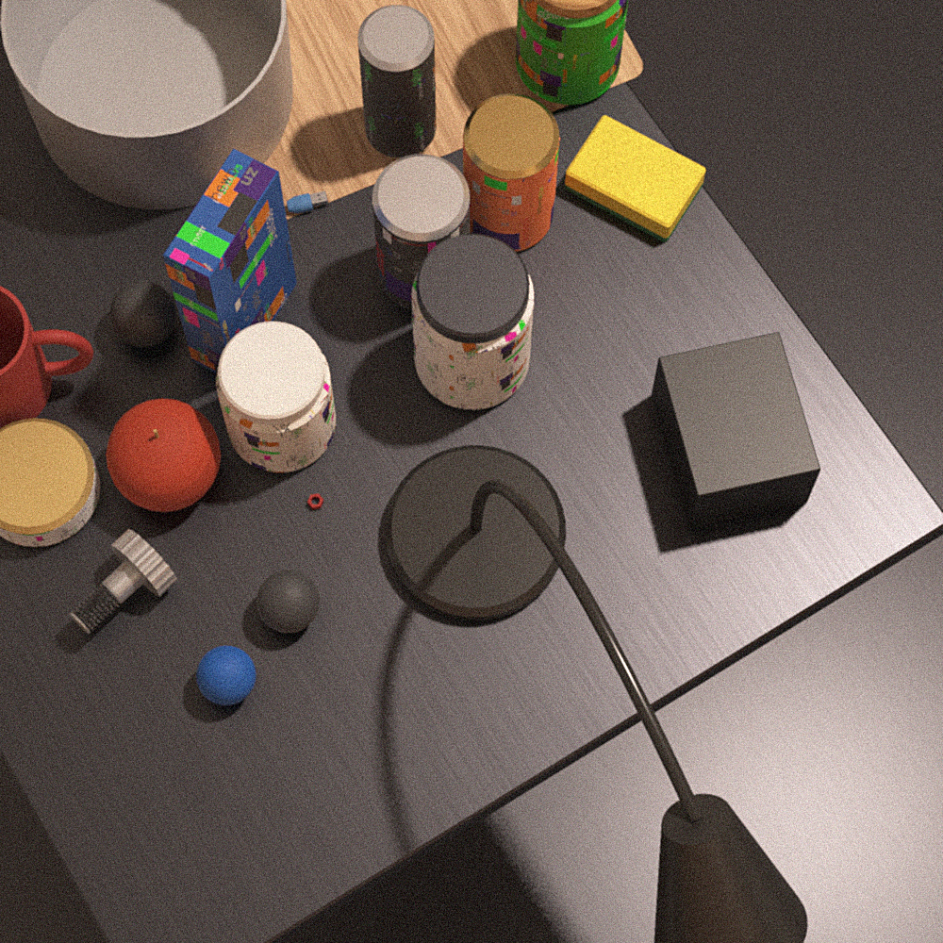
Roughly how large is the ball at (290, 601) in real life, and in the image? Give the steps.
True size: about 4.2 cm
Endpoints: (256, 601), (319, 601)
Size in pixels = 319 - 256 = 63 px
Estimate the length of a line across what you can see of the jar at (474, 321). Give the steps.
True size: about 7.9 cm
Endpoints: (413, 321), (532, 321)
Size in pixels = 532 - 413 = 119 px
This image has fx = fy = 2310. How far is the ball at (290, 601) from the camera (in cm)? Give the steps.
Distance from the camera = focal length * true size / size in pixels = 2310 * 4.2 / 63 = 154.0 cm
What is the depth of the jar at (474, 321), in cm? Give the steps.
Distance from the camera = focal length * true size / size in pixels = 2310 * 7.9 / 119 = 153.4 cm
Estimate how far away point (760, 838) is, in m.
2.41
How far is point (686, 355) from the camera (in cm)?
157.7
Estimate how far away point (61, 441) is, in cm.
158.9
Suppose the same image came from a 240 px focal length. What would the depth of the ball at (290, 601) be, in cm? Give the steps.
Distance from the camera = focal length * true size / size in pixels = 240 * 4.2 / 63 = 16.0 cm
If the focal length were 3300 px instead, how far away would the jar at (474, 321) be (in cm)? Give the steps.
Distance from the camera = focal length * true size / size in pixels = 3300 * 7.9 / 119 = 219.1 cm
